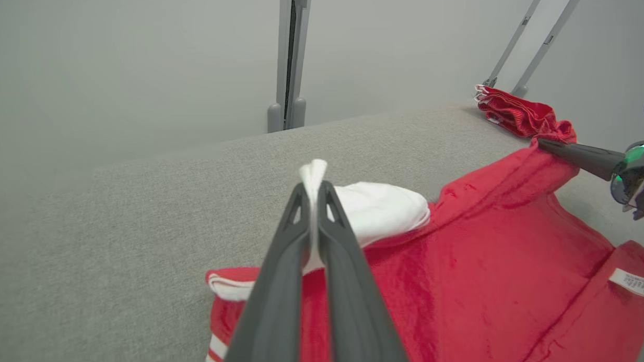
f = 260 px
I'd like the distance from the camera to pixel x=32, y=216. Use metres. Roughly is fine.
=> The depth is 0.24m.
Camera distance of the point at x=383, y=208? Use metres. Roughly is fine.
=> About 0.15m.
Would pixel x=530, y=35 be farther from the viewpoint than pixel x=74, y=316?
=> Yes.
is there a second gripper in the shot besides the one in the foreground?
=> Yes, at the right edge.
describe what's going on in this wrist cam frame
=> A dark two-finger gripper is pinching a bit of white fabric on a red and white cloth item lying on a grey surface. A second dark gripper at the right is at another part of the red fabric. Behind the surface is a pale grey wall or panel with metal posts in front of it.
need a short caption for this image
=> Two robot grippers handling a red and white cloth item on a grey surface.
